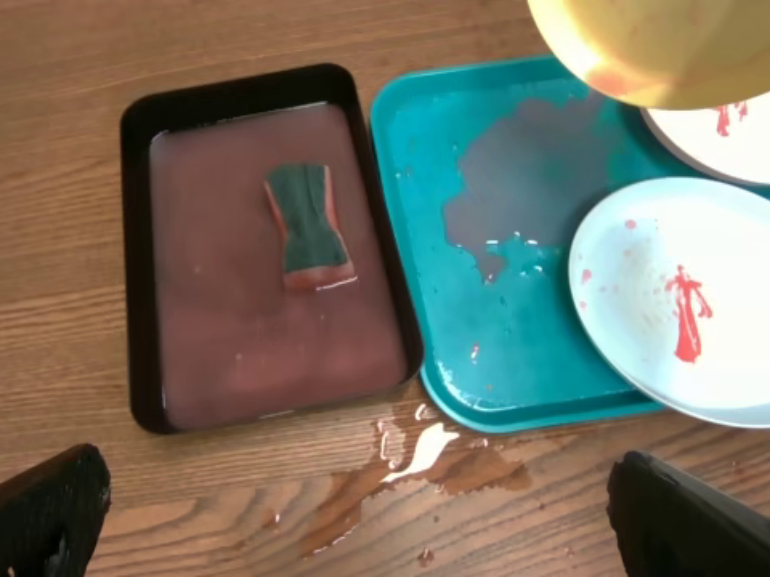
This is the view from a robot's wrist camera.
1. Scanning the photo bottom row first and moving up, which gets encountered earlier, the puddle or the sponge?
the puddle
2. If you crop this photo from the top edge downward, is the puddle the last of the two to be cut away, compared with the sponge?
yes
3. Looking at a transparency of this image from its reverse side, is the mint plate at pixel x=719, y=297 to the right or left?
left
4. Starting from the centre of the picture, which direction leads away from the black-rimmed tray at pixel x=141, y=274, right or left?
right
